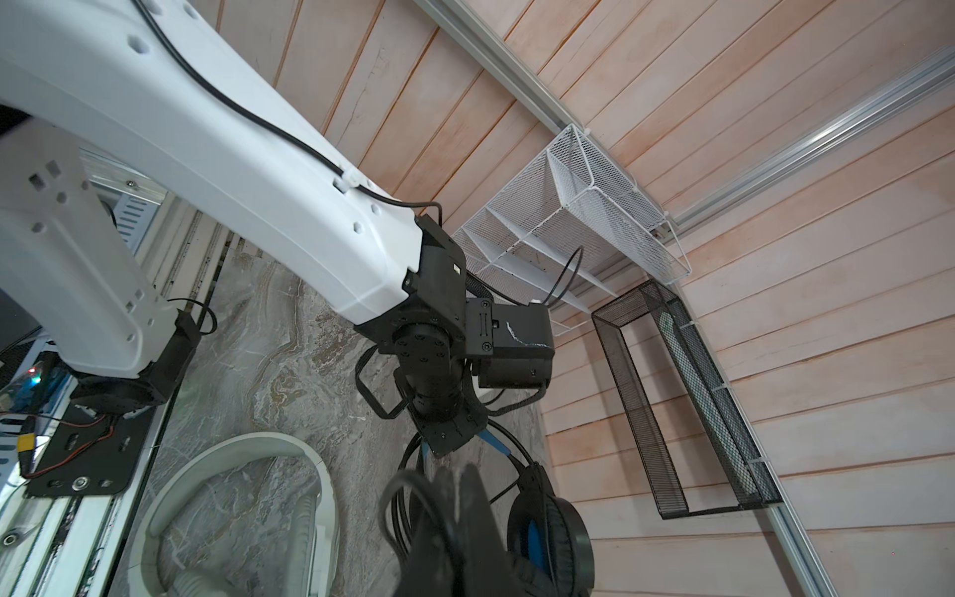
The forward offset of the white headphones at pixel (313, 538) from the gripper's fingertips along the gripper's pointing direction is 15 cm.
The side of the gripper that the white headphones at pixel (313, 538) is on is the left.
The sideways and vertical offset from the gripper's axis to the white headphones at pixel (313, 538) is 15 cm left and 29 cm down.
